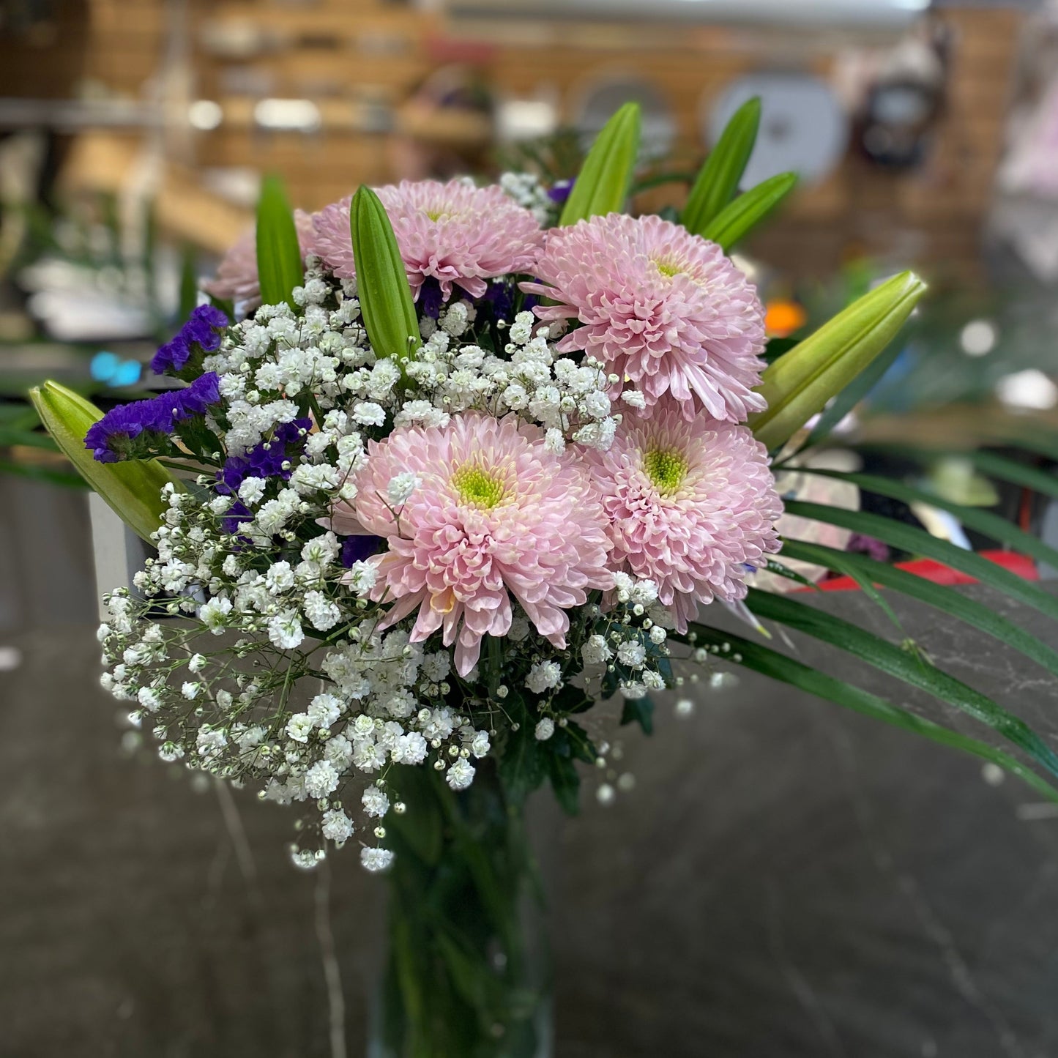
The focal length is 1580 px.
distance from the spot at pixel [535, 360] to the closed lily bud at [832, 359] (m)? 0.144
Where along the depth axis is the closed lily bud at [832, 359], counting from the camera (m)? 0.661
How far into the scene is the purple flower sprig at [149, 421], counting from the camera (m)? 0.585
please estimate depth for the spot at pixel [124, 668]
[m] 0.595
